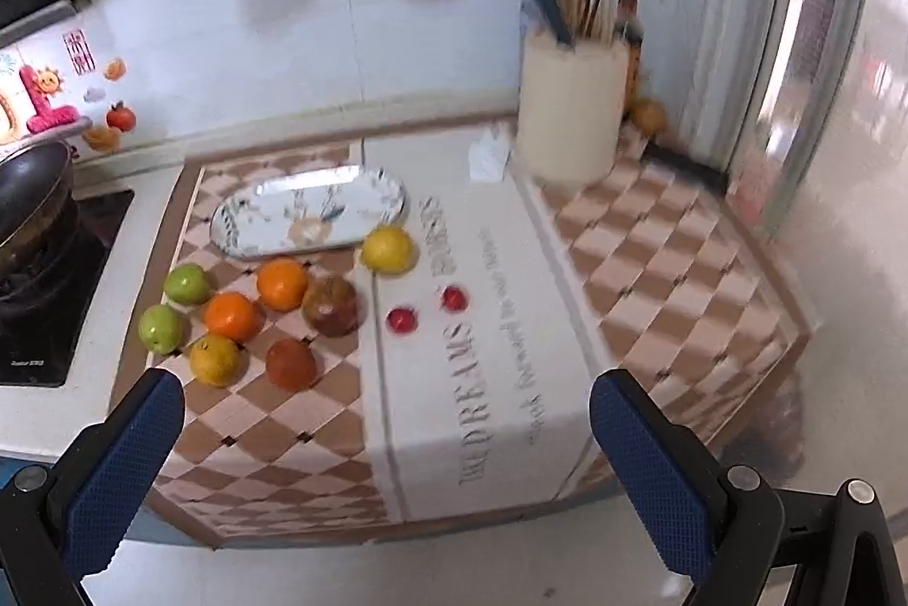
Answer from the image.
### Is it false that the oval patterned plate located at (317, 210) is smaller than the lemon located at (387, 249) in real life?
Yes.

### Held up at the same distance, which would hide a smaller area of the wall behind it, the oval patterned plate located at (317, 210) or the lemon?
The lemon.

